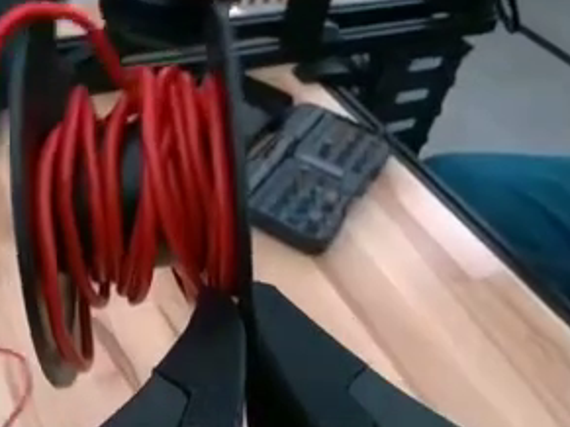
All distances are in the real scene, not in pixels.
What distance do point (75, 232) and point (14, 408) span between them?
10.93 inches

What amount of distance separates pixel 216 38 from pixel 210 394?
0.231ft

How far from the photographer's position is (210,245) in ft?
0.342

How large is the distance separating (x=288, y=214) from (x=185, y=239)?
0.371 metres

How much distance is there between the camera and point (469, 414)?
0.405m

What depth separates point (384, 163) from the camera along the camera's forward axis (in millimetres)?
561

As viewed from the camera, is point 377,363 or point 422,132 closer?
point 377,363

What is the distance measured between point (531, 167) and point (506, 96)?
1.702 m

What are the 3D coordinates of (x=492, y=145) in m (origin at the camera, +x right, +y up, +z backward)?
(0.624, 0.208, -2.060)

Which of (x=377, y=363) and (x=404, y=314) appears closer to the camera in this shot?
(x=377, y=363)

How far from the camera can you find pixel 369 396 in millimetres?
69

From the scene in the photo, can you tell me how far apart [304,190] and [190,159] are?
39.4 cm

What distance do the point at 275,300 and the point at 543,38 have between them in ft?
9.548

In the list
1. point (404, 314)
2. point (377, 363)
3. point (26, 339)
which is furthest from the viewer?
point (404, 314)

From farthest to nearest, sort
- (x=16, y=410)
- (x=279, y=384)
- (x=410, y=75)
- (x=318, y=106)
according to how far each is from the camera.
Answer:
(x=410, y=75) → (x=318, y=106) → (x=16, y=410) → (x=279, y=384)

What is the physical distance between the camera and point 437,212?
1.783 ft

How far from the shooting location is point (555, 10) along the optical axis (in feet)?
9.726

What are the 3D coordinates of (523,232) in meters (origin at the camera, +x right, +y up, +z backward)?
(0.236, -0.019, -0.683)

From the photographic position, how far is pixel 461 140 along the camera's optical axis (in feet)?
6.714

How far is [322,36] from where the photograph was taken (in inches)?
26.39

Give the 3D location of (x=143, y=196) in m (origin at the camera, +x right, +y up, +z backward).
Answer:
(-0.024, 0.003, -0.105)

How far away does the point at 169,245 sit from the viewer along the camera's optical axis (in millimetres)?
105

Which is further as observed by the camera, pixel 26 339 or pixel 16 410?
pixel 26 339
